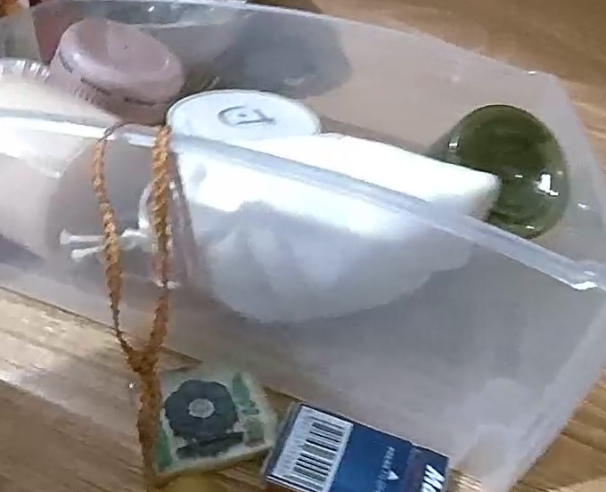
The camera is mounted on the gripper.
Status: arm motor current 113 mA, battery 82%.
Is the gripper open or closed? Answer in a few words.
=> Can't tell, gripper not visible
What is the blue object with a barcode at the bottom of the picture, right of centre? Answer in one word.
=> Box
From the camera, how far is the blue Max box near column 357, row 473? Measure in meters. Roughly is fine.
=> 0.13
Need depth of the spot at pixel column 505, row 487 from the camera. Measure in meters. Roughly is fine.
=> 0.14
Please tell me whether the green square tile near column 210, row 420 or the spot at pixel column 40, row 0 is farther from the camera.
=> spot at pixel column 40, row 0
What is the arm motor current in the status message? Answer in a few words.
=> 113 mA
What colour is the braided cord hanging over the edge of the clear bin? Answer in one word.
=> Orange
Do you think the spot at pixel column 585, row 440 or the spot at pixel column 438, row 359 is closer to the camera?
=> spot at pixel column 438, row 359
